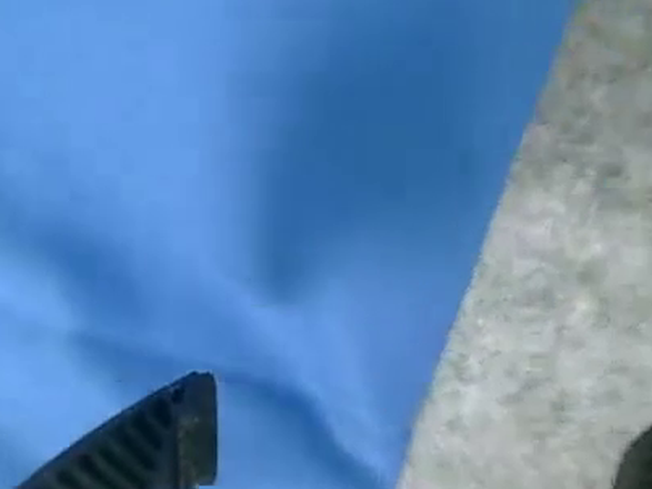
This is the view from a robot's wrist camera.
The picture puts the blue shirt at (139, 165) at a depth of 146 mm.
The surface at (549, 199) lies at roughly 155 mm from the camera.
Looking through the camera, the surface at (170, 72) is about 138 mm away.
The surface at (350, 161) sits 148 mm from the camera.
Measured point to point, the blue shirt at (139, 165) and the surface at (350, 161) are 42 mm apart.
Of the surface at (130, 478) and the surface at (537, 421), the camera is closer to the surface at (130, 478).
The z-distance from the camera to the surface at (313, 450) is 177 mm.
